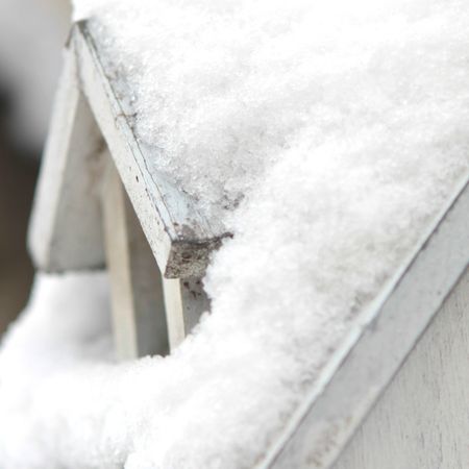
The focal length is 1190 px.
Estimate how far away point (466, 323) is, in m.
0.311
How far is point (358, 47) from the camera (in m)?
0.319
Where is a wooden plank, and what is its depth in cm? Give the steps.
Pixel: (144, 184)
Endpoints: (73, 32), (200, 276)
Span in pixels = √((200 - 73)² + (276 - 32)²) = 275 px
Physical span ≈ 7.0 cm
Depth = focal length × physical span / span in pixels = 1190 × 7.0 / 275 = 30.3 cm
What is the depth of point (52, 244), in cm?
42.1
